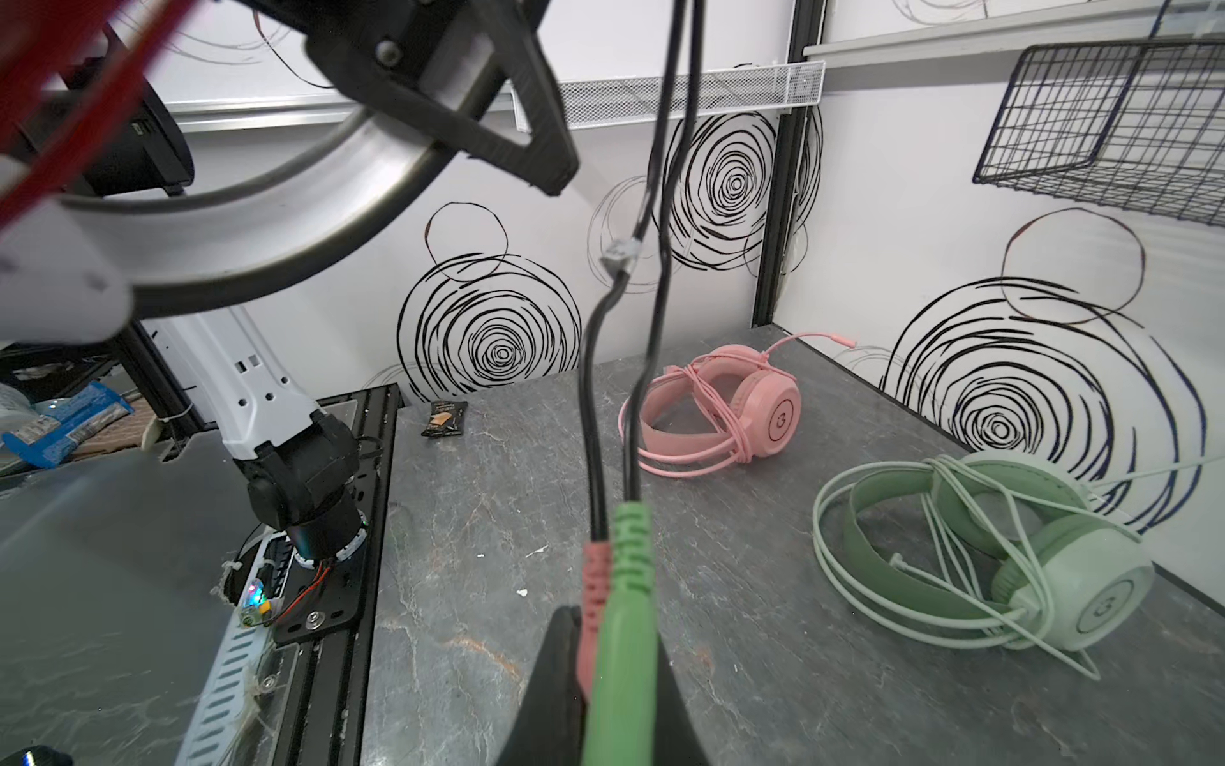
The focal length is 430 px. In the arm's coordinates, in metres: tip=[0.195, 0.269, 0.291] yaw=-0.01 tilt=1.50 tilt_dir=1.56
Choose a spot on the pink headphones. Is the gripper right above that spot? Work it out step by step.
Pink headphones: at (755, 421)
Where the gripper would land: (593, 623)
Error right in the image ≈ 0.180 m
Error up in the image ≈ 0.349 m
Image right, in the arm's axes = (cos(yaw), sin(yaw)) = (cos(-0.01), sin(-0.01)) = (1.000, -0.010)
Image up, in the arm's axes = (-sin(yaw), cos(yaw)) = (0.010, 1.000)
Move = error right * image right + error up * image up = 0.180 * (1.000, -0.010) + 0.349 * (0.010, 1.000) = (0.183, 0.347) m
Target = tip + move = (0.195, 0.269) + (0.183, 0.347) = (0.378, 0.616) m
Distance to move = sqrt(0.183^2 + 0.347^2) = 0.392 m
Lined up (within 0.02 m)? 0.392 >= 0.02, so no
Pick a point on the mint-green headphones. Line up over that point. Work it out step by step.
Mint-green headphones: at (1074, 578)
Where the gripper would land: (593, 623)
Error right in the image ≈ 0.341 m
Error up in the image ≈ 0.138 m
Image right, in the arm's axes = (cos(yaw), sin(yaw)) = (cos(-0.01), sin(-0.01)) = (1.000, -0.010)
Image up, in the arm's axes = (-sin(yaw), cos(yaw)) = (0.010, 1.000)
Move = error right * image right + error up * image up = 0.341 * (1.000, -0.010) + 0.138 * (0.010, 1.000) = (0.342, 0.135) m
Target = tip + move = (0.195, 0.269) + (0.342, 0.135) = (0.537, 0.404) m
Distance to move = sqrt(0.342^2 + 0.135^2) = 0.368 m
Lined up already (within 0.02 m)? 0.368 >= 0.02, so no
